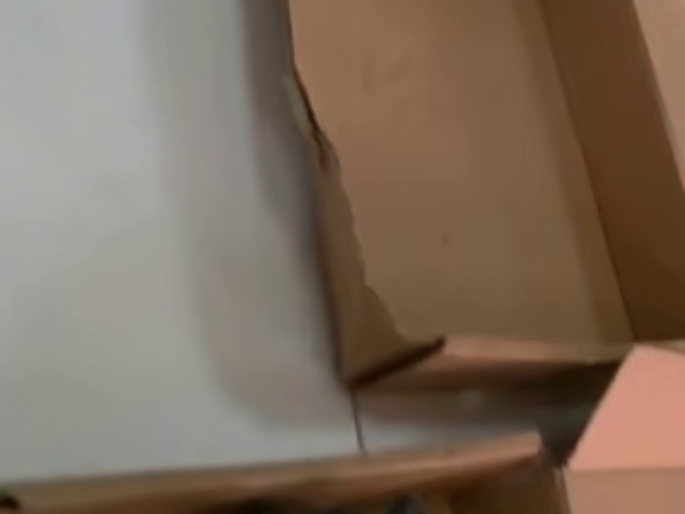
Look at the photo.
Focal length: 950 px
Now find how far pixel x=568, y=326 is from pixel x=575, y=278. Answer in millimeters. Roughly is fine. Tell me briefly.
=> 26 mm or so.
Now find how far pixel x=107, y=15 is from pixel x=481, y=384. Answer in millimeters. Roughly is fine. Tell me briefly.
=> 190 mm or so.
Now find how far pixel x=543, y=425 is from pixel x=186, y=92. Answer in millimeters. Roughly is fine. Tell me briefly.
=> 188 mm or so.
